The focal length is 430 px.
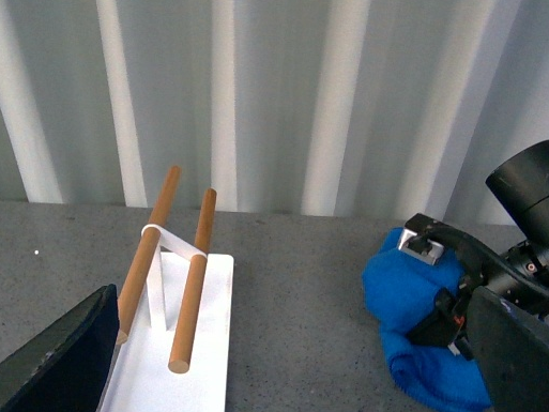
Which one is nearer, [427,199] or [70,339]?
[70,339]

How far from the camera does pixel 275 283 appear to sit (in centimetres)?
54.1

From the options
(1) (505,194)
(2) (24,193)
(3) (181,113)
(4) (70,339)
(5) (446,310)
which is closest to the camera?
(4) (70,339)

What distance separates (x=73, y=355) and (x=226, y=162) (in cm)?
56.9

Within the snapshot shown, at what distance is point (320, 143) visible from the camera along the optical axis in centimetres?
63.0

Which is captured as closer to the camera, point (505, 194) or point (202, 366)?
point (505, 194)

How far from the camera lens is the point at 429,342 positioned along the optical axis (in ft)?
1.266

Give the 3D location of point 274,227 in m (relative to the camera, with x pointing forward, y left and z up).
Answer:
(0.653, 0.001, -0.033)

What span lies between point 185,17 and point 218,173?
22.4 cm

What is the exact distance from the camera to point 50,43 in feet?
1.829

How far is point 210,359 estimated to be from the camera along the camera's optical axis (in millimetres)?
428

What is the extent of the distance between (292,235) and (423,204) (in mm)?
218

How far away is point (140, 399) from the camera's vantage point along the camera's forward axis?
0.382 metres

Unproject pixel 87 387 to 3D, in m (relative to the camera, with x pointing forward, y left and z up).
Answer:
(0.082, 0.038, -0.036)

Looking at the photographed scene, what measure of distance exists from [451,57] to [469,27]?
41 mm

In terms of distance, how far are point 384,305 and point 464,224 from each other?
1.256ft

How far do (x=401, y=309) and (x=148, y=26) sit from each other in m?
0.448

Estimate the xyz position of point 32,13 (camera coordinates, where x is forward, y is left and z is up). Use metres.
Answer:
(0.526, 0.307, 0.245)

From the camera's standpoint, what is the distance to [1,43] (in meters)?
0.521

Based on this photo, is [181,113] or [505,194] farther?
[181,113]

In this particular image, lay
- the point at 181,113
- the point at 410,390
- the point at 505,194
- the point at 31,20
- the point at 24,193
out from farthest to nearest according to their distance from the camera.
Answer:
the point at 24,193, the point at 181,113, the point at 31,20, the point at 410,390, the point at 505,194

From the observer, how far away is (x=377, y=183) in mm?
697

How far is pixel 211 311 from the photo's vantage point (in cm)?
48.5
